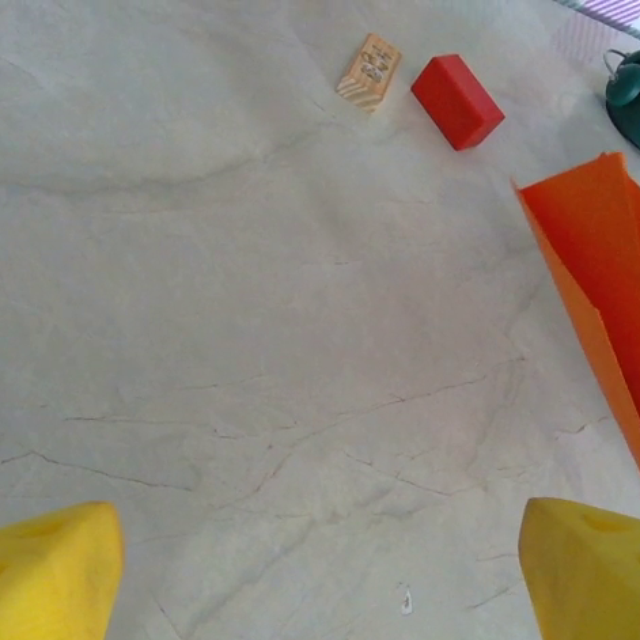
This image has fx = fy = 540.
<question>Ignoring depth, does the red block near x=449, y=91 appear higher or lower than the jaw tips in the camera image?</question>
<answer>higher</answer>
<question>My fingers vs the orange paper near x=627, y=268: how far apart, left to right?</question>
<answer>right: 13.4 cm</answer>
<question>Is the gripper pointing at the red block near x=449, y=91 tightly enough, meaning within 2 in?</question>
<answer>no</answer>
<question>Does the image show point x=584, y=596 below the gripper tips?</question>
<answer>yes</answer>
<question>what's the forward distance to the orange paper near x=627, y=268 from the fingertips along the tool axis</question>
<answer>14.9 cm</answer>
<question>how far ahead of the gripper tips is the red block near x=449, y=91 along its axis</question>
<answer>33.0 cm</answer>
